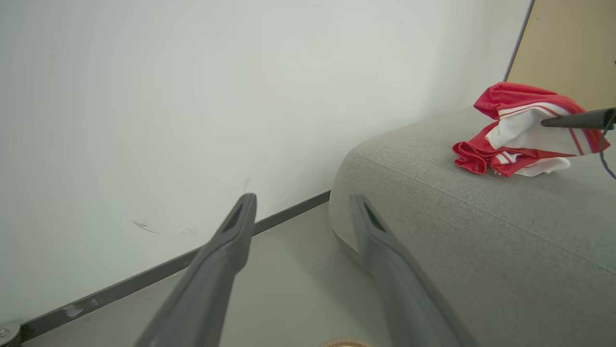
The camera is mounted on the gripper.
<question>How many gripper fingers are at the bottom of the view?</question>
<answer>Two grey gripper fingers are visible.</answer>
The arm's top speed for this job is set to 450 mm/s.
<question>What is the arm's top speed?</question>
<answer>450 mm/s.</answer>
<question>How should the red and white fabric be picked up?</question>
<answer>Pinch a raised fold gently and lift it slowly so it doesn't snag or drag.</answer>
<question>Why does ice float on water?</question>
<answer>Ice is less dense than liquid water because its molecules spread out into an open crystal structure when it freezes.</answer>
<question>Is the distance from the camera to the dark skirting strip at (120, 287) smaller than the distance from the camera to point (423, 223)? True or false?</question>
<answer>false</answer>
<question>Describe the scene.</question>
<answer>A rounded grey upholstered surface stands beside a white wall with a dark strip along its base. Crumpled red and white fabric lies on top, with a dark tool-like part touching it from the right. Two grey gripper fingers reach in from the bottom over a grey floor.</answer>
